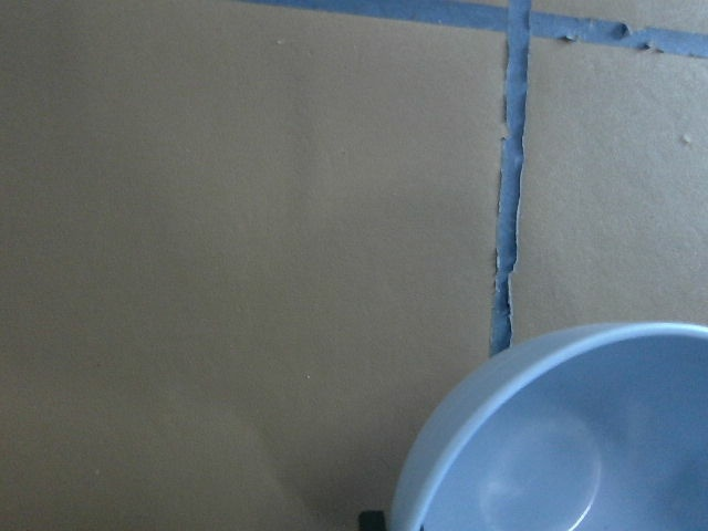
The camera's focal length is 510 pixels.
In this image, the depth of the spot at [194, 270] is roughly 7.5 inches.
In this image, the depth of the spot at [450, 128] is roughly 8.0 inches.
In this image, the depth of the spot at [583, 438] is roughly 7.5 inches.
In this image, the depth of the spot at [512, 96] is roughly 8.2 inches.
